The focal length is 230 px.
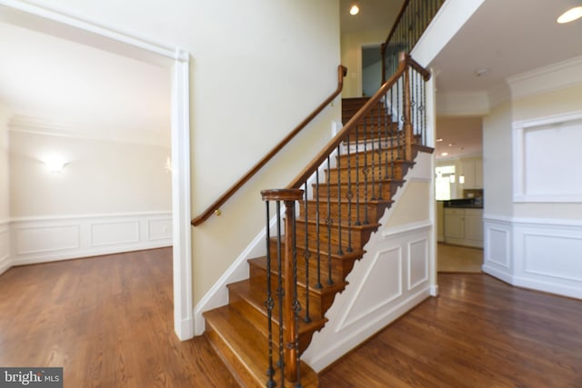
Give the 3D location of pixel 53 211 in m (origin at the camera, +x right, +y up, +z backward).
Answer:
(-4.38, -0.32, -4.25)

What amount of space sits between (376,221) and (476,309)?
1638 millimetres

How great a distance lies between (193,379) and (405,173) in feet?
7.54

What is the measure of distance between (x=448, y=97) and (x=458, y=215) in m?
3.07

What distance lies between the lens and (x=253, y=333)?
1648mm

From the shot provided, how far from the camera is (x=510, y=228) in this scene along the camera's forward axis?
312cm

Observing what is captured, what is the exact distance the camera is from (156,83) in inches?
118

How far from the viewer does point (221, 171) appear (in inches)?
82.0

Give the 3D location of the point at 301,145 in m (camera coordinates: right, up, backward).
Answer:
(0.12, 0.56, -2.69)

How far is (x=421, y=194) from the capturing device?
2477mm

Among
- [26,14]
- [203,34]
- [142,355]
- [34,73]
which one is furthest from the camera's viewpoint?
[34,73]

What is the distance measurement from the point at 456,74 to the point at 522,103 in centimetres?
102

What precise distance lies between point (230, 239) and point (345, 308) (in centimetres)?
113

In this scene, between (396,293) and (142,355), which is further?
(396,293)

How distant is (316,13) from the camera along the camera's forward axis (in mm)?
2875

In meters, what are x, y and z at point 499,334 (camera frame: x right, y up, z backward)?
(1.74, -1.18, -1.93)

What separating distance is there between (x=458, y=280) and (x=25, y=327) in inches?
191

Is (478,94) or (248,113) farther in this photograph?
(478,94)

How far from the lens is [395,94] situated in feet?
12.9

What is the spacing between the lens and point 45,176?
4168 millimetres

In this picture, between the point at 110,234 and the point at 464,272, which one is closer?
the point at 464,272

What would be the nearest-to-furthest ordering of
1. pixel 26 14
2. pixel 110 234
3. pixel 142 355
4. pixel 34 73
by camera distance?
pixel 26 14 < pixel 142 355 < pixel 34 73 < pixel 110 234

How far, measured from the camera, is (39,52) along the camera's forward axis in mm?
2297
